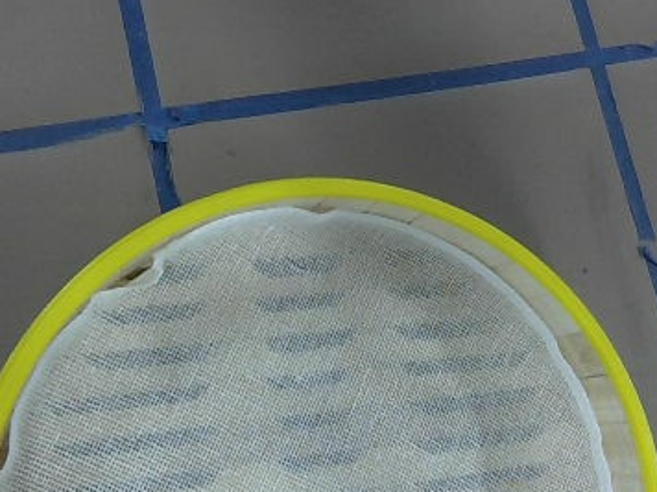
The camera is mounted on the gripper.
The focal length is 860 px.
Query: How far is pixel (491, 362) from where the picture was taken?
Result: Approx. 31.6cm
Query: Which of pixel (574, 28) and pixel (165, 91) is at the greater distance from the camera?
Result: Pixel (574, 28)
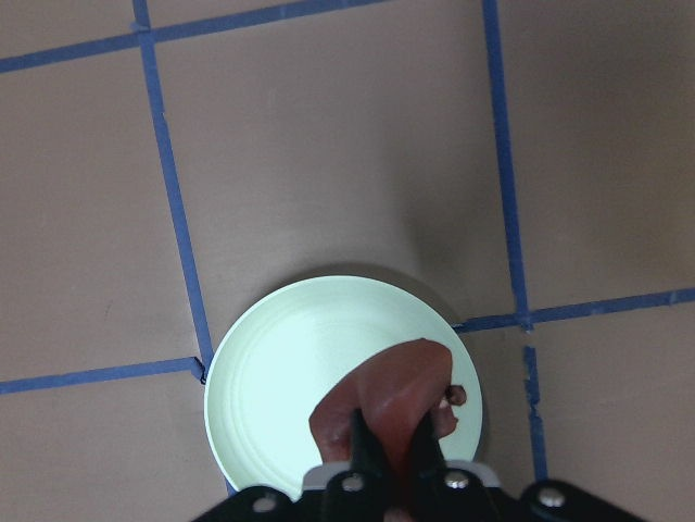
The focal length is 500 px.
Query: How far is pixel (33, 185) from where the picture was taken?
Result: Approx. 38.0cm
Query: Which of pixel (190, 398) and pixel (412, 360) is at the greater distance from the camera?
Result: Pixel (190, 398)
